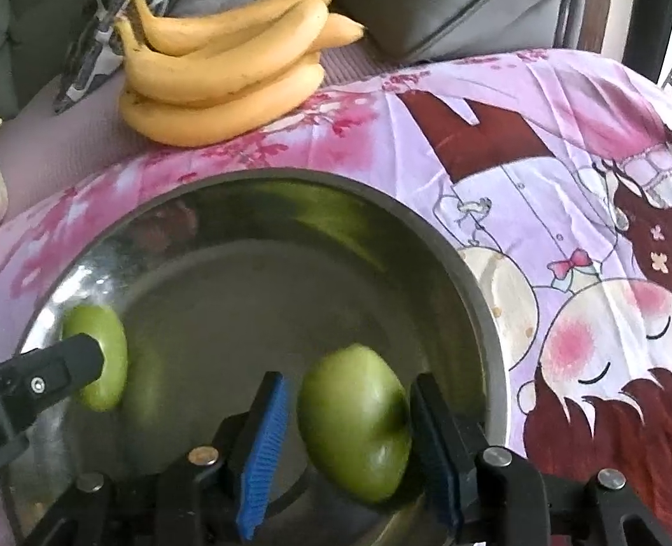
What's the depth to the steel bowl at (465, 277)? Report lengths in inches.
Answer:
5.7 in
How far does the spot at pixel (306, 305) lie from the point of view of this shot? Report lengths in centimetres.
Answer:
18.9 cm
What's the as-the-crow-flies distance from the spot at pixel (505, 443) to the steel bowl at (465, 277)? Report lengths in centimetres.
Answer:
6.5 cm
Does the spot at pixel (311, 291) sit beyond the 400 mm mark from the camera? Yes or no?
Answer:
No
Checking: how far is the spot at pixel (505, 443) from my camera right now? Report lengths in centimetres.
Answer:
10.6 cm
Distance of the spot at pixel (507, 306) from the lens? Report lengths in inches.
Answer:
6.6 in
